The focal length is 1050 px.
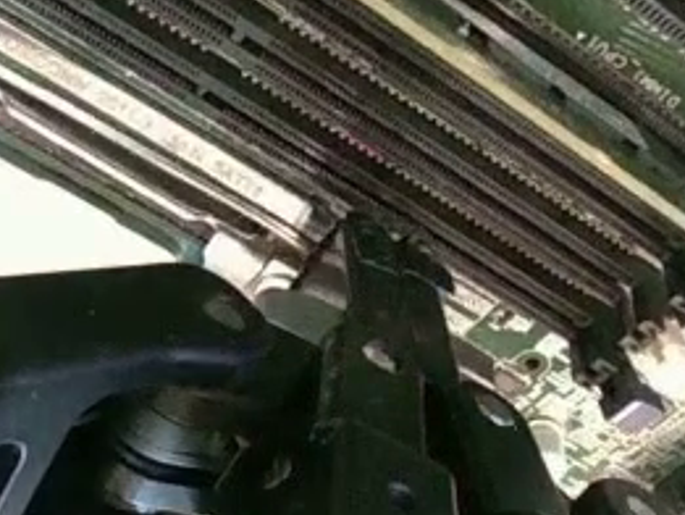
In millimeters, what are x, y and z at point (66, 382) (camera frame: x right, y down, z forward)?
(-24, 11, 90)

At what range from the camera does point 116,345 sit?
0.10 m

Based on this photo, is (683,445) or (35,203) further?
(683,445)

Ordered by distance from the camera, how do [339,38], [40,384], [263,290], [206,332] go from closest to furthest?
[40,384] → [206,332] → [339,38] → [263,290]

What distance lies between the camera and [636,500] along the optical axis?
118 millimetres

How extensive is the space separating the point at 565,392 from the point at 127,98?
90 millimetres

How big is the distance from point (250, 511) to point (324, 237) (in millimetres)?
61

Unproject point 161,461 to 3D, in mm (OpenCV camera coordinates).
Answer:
(-19, 22, 108)

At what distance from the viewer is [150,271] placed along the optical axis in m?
0.12

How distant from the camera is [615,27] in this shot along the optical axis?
142 mm

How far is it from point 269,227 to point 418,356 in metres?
0.05

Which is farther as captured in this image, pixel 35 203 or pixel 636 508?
pixel 35 203

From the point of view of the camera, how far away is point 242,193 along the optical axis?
162mm

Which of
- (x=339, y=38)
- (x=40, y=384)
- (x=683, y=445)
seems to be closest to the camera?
(x=40, y=384)

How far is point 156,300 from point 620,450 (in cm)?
11.2

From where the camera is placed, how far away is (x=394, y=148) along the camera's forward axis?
15.3cm

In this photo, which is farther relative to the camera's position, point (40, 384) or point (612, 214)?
point (612, 214)

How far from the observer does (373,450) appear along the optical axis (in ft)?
0.31

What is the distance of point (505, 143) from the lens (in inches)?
5.92

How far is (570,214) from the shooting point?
15.9cm

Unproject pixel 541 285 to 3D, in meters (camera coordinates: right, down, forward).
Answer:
(0.031, 0.005, 0.164)

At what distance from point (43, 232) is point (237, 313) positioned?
0.187ft

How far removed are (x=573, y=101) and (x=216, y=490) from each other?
0.244 feet
